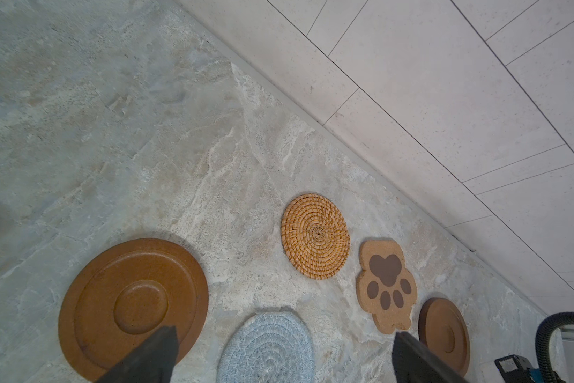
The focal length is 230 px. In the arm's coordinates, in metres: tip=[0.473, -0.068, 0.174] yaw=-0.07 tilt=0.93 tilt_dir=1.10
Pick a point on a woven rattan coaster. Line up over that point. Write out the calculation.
Woven rattan coaster: pixel (314, 230)
Where the gripper would land: (206, 319)
Gap right in the image ~ 0.128 m
Gap up in the image ~ 0.095 m
Image right, in the arm's axes = (cos(yaw), sin(yaw)) = (cos(-0.07), sin(-0.07)) = (0.998, -0.070)
Image up, in the arm's axes = (-sin(yaw), cos(yaw)) = (0.070, 0.998)
Move = gap right * image right + gap up * image up = 0.128 * (0.998, -0.070) + 0.095 * (0.070, 0.998) = (0.134, 0.086) m
Target = tip + move = (0.473, -0.068) + (0.134, 0.086) = (0.607, 0.018) m
Length of the move = sqrt(0.134**2 + 0.086**2) = 0.159 m
Lined up before the move (within 0.02 m)? 0.159 >= 0.02, so no
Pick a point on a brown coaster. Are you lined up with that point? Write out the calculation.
Brown coaster: pixel (140, 288)
Where the gripper would land: (206, 319)
Gap right in the image ~ -0.060 m
Gap up in the image ~ 0.025 m
Image right, in the arm's axes = (cos(yaw), sin(yaw)) = (cos(-0.07), sin(-0.07)) = (0.998, -0.070)
Image up, in the arm's axes = (-sin(yaw), cos(yaw)) = (0.070, 0.998)
Move = gap right * image right + gap up * image up = -0.060 * (0.998, -0.070) + 0.025 * (0.070, 0.998) = (-0.058, 0.029) m
Target = tip + move = (0.473, -0.068) + (-0.058, 0.029) = (0.415, -0.039) m
Length of the move = sqrt((-0.058)**2 + 0.029**2) = 0.065 m
Lined up (within 0.02 m)? 0.065 >= 0.02, so no
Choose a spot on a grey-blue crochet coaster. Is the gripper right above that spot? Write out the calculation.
Grey-blue crochet coaster: pixel (267, 364)
Where the gripper would land: (206, 319)
Gap right in the image ~ 0.065 m
Gap up in the image ~ -0.042 m
Image right, in the arm's axes = (cos(yaw), sin(yaw)) = (cos(-0.07), sin(-0.07)) = (0.998, -0.070)
Image up, in the arm's axes = (-sin(yaw), cos(yaw)) = (0.070, 0.998)
Move = gap right * image right + gap up * image up = 0.065 * (0.998, -0.070) + (-0.042) * (0.070, 0.998) = (0.062, -0.046) m
Target = tip + move = (0.473, -0.068) + (0.062, -0.046) = (0.535, -0.114) m
Length of the move = sqrt(0.062**2 + (-0.046)**2) = 0.077 m
Lined up (within 0.02 m)? 0.077 >= 0.02, so no
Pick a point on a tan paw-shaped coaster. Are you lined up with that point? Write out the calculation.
Tan paw-shaped coaster: pixel (386, 284)
Where the gripper would land: (206, 319)
Gap right in the image ~ 0.249 m
Gap up in the image ~ 0.034 m
Image right, in the arm's axes = (cos(yaw), sin(yaw)) = (cos(-0.07), sin(-0.07)) = (0.998, -0.070)
Image up, in the arm's axes = (-sin(yaw), cos(yaw)) = (0.070, 0.998)
Move = gap right * image right + gap up * image up = 0.249 * (0.998, -0.070) + 0.034 * (0.070, 0.998) = (0.251, 0.017) m
Target = tip + move = (0.473, -0.068) + (0.251, 0.017) = (0.724, -0.051) m
Length of the move = sqrt(0.251**2 + 0.017**2) = 0.252 m
Lined up (within 0.02 m)? 0.252 >= 0.02, so no
